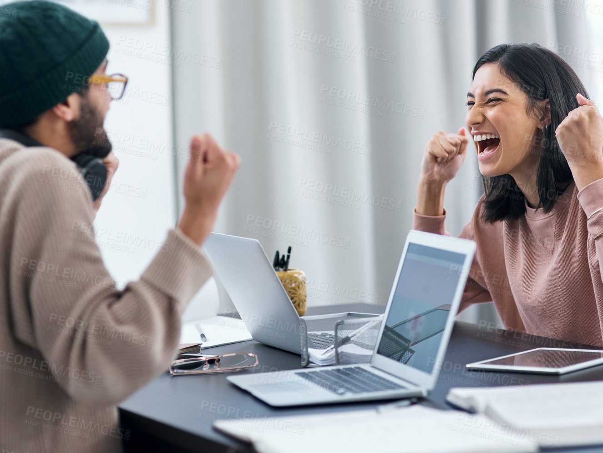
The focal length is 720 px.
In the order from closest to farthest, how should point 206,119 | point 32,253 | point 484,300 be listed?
1. point 32,253
2. point 484,300
3. point 206,119

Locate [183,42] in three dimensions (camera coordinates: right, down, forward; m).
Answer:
(-0.39, -0.61, 2.36)

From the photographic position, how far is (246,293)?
1.35 meters

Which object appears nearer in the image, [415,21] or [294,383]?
[294,383]

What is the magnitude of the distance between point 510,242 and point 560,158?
24cm

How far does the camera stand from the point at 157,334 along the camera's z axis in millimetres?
798

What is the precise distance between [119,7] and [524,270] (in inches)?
58.4

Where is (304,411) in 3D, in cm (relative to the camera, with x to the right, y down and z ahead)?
(0, 23, 89)

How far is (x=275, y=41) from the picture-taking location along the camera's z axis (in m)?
2.47

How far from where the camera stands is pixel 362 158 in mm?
2647

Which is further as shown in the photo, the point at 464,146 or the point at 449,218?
the point at 449,218

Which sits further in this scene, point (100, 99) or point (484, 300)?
point (484, 300)

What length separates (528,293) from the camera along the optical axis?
1615mm

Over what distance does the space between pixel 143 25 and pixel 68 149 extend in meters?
1.43

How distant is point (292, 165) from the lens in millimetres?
2513

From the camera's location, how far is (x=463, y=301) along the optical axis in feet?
6.04

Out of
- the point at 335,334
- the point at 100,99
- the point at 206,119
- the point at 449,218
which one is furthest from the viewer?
the point at 449,218

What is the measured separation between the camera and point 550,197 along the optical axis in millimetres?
1605

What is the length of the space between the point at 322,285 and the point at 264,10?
0.99 metres

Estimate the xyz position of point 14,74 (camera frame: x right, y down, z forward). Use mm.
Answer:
(-352, -186, 887)

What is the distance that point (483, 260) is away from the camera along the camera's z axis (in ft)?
5.86

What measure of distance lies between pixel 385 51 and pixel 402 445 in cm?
219

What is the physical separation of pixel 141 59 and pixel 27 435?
166 cm
